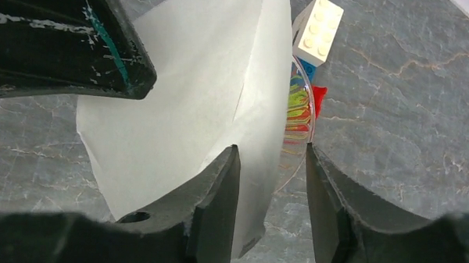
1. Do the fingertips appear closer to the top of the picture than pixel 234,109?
No.
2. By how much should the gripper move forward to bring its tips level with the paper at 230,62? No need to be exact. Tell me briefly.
Looking down the gripper's axis, the fingertips are behind the paper at 230,62 by 0.03 m.
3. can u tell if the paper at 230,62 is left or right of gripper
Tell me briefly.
For alignment with the paper at 230,62, the direction of travel is left.
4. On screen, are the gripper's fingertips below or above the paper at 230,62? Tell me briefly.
The gripper's fingertips appear below the paper at 230,62 in the picture.
